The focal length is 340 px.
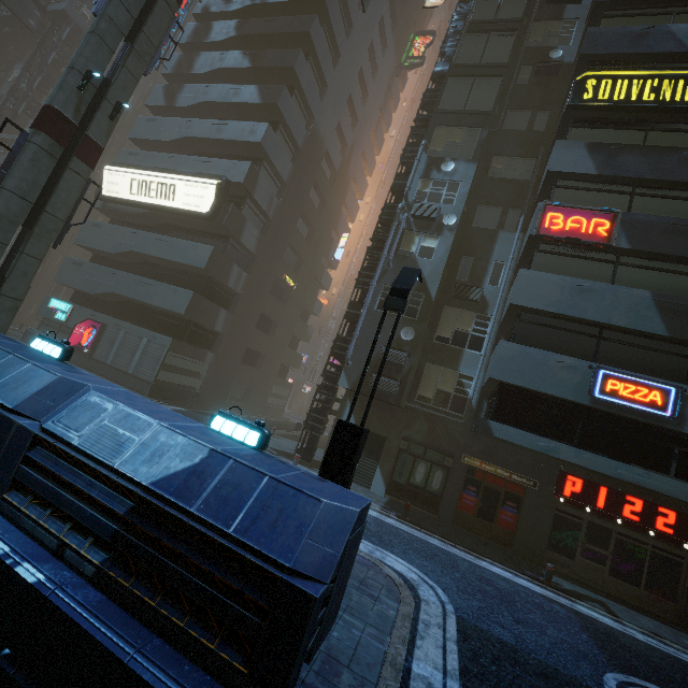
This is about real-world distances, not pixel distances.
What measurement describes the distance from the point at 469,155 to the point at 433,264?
6.20 m

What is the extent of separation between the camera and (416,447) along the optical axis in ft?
52.1

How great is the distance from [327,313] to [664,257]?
3859 centimetres

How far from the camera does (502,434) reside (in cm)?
1211

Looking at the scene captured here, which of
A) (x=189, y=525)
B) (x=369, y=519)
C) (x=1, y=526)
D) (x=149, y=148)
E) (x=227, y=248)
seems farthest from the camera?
(x=149, y=148)

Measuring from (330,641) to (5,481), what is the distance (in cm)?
589

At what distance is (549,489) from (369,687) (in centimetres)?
1229

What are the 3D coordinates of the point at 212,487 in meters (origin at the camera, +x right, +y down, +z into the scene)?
(-1.93, 2.11, 5.05)

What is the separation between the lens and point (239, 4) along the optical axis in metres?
26.4

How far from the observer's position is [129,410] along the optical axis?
6.20m

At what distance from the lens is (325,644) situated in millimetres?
5035

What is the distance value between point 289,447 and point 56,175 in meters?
15.9

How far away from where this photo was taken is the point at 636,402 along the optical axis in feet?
36.7

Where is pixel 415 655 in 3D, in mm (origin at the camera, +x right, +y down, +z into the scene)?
(1156, 5032, 5562)

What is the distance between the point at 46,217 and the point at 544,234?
64.3 ft

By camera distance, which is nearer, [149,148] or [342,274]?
[149,148]

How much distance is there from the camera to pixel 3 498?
224 inches

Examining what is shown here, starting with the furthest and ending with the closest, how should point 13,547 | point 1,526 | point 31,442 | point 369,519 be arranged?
point 369,519, point 31,442, point 1,526, point 13,547

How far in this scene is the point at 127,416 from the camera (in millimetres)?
6090

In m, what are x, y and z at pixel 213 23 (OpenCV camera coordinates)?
(-10.13, -24.89, 26.69)

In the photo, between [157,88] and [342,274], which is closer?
[157,88]

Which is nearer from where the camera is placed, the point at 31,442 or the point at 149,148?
the point at 31,442

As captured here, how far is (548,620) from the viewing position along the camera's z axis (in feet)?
28.4
